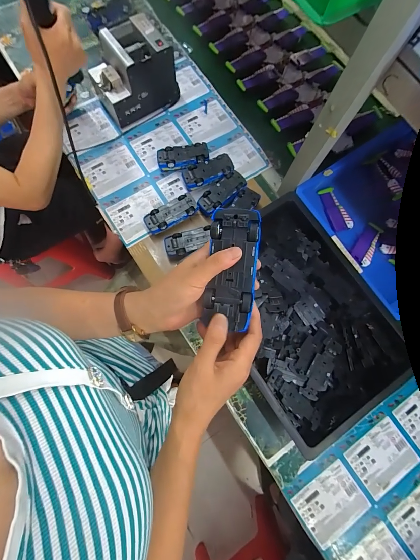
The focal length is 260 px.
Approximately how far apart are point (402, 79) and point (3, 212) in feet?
2.933

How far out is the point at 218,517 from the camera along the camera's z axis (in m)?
1.152

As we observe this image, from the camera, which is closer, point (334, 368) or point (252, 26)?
point (334, 368)

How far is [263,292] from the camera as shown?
54.3 centimetres

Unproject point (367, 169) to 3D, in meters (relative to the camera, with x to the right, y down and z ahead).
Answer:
(0.438, -0.307, 0.734)

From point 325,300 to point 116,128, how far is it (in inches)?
27.13

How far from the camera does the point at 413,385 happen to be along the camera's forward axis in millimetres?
615

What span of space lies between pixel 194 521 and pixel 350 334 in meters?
1.208

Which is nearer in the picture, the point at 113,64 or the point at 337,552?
the point at 337,552

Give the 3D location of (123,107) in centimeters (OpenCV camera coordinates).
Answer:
(-21.7, -43.3, 66.1)

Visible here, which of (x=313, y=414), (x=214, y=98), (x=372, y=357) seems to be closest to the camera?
(x=313, y=414)

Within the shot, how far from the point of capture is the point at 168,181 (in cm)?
68.4

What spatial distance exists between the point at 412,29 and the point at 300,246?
0.352 metres

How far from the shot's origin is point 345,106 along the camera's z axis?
0.413 metres

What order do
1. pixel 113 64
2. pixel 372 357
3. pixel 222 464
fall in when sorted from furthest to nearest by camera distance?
1. pixel 222 464
2. pixel 113 64
3. pixel 372 357

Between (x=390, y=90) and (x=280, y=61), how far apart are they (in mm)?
548

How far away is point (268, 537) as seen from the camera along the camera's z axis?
100.7 cm

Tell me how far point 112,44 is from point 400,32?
0.586 metres

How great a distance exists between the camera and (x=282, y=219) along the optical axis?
616 mm

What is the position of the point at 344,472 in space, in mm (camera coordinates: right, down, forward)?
(287, 412, 565)

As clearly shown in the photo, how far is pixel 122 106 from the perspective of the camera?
0.659 metres

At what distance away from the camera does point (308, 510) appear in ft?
1.789

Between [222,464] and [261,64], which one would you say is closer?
[261,64]
